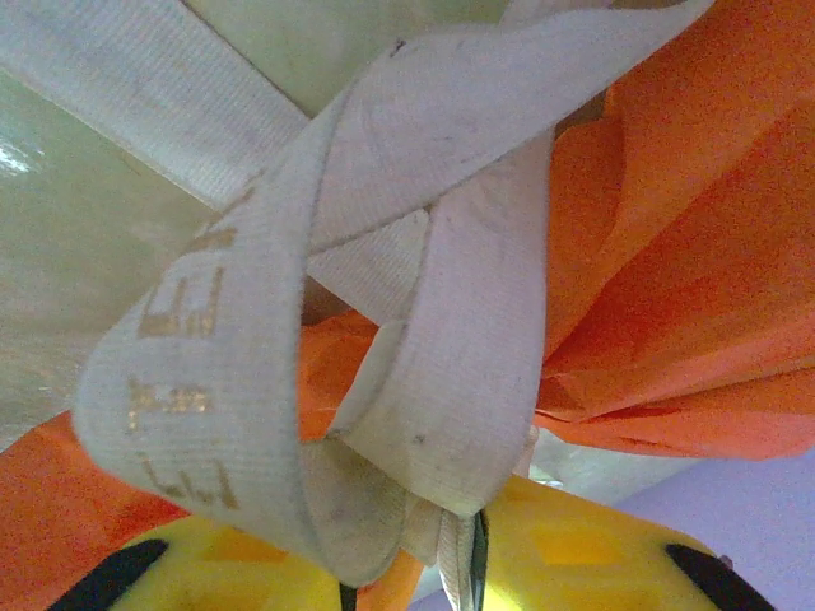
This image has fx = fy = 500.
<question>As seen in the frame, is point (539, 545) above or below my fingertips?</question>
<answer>Below.</answer>
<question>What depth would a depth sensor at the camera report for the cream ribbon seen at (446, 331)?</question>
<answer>7.0 cm.</answer>
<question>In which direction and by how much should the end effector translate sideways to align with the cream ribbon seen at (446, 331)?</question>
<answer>Right 0.4 cm.</answer>
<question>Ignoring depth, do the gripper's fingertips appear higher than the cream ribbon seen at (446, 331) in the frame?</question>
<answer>No.</answer>
